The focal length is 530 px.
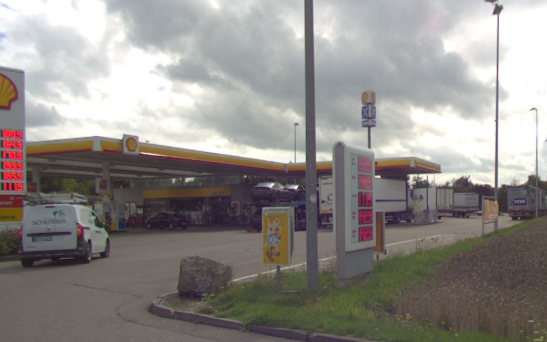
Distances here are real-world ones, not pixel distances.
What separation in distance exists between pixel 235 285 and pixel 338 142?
3.11m

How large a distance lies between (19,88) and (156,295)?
1588 centimetres

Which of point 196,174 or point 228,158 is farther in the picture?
point 196,174

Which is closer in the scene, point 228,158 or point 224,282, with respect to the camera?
point 224,282

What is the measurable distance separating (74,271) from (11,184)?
30.2 ft

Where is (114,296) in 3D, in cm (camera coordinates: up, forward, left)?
(-226, 1014, 288)

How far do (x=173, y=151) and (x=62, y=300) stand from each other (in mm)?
28372

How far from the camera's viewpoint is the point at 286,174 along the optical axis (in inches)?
2000

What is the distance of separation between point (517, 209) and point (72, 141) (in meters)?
47.8

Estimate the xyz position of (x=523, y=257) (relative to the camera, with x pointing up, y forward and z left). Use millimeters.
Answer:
(-1679, 9943, -4983)

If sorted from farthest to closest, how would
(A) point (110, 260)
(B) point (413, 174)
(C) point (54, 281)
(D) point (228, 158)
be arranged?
(B) point (413, 174) → (D) point (228, 158) → (A) point (110, 260) → (C) point (54, 281)

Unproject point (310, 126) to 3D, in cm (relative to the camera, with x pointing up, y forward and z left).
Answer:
(70, 872, -62)

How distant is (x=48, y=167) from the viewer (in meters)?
42.4

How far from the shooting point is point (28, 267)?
1657cm

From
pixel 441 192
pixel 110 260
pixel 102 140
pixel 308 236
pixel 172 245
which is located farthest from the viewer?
pixel 441 192

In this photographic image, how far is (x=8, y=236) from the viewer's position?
808 inches

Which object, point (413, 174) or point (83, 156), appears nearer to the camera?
point (83, 156)

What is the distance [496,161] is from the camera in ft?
90.6

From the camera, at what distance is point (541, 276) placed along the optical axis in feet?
26.3

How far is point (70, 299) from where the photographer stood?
10050mm

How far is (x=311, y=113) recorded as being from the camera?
28.6 feet

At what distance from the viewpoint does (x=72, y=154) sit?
33283 mm

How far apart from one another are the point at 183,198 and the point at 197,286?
48266 mm
